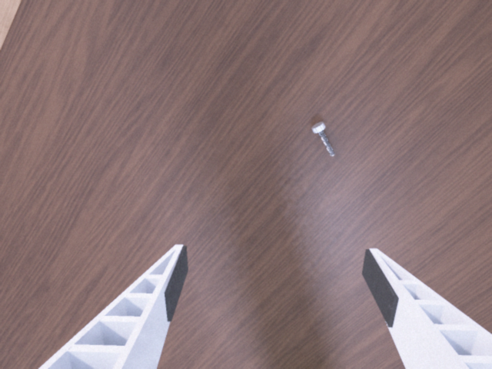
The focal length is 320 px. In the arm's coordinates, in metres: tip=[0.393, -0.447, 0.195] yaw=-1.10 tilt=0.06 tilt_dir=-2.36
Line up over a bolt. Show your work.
Bolt: at (319, 130)
Going straight down, the gripper lands at: (261, 145)
Gap right in the image ≈ 0.053 m
Gap up in the image ≈ 0.018 m
Image right, in the arm's axes = (cos(yaw), sin(yaw)) = (cos(-1.10), sin(-1.10)) = (0.454, -0.891)
Image up, in the arm's axes = (-sin(yaw), cos(yaw)) = (0.891, 0.454)
Move = gap right · image right + gap up · image up = 0.053 · (0.454, -0.891) + 0.018 · (0.891, 0.454) = (0.040, -0.039) m
New position = tip + move = (0.393, -0.447) + (0.040, -0.039) = (0.433, -0.486) m
Length of the move = √(0.040² + (-0.039)²) = 0.056 m
Already lined up (within 0.02 m)? 0.056 ≥ 0.02, so no
